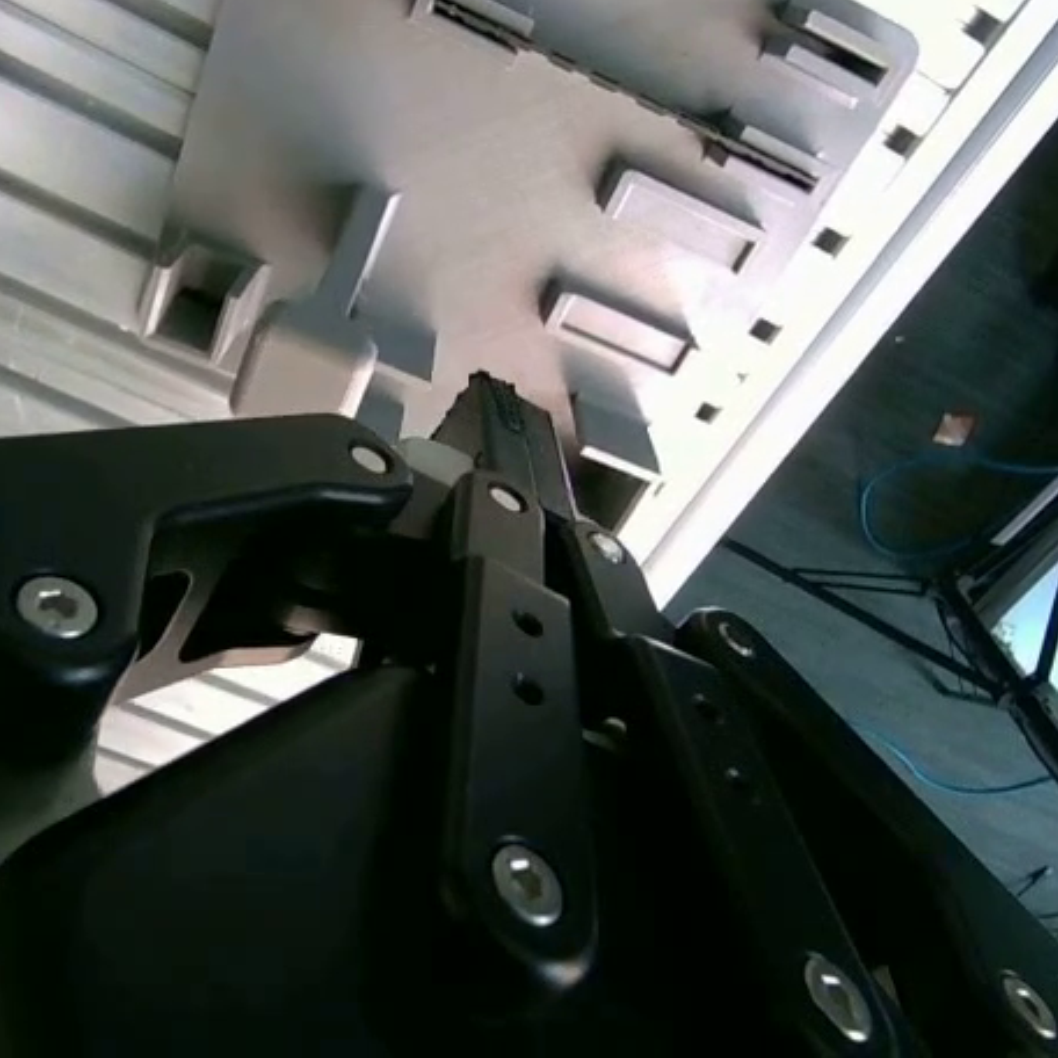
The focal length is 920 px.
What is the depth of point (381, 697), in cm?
8.7
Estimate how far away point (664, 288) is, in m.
0.341
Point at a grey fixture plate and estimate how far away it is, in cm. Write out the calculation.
Location: (330, 93)
Edges: (175, 199), (824, 199)
Size in pixels = 824 − 175 = 649 px
Physical size ≈ 23.1 cm
Distance = focal length × physical size / size in pixels = 920 × 23.1 / 649 = 32.7 cm
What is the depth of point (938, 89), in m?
0.307
